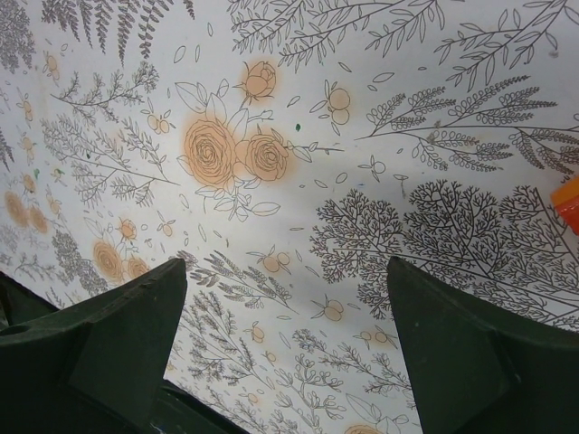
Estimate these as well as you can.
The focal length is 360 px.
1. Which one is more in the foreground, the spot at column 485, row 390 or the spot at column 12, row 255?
spot at column 485, row 390
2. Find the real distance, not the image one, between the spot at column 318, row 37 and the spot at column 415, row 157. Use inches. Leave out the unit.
2.7
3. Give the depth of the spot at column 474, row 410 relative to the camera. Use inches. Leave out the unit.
3.1
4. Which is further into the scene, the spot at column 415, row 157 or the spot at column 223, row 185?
spot at column 223, row 185
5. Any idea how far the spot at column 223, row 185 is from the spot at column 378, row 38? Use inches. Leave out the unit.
4.7
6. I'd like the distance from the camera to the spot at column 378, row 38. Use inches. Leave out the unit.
5.8
